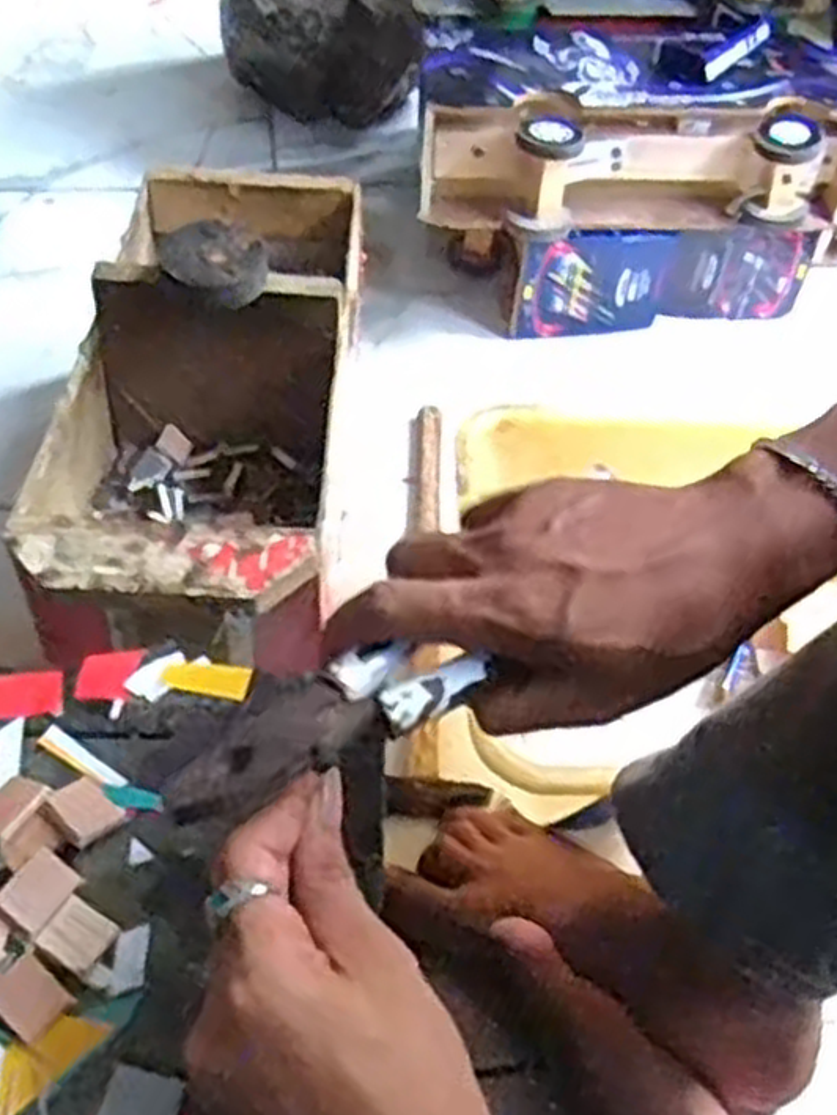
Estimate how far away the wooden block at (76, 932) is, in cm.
39.0
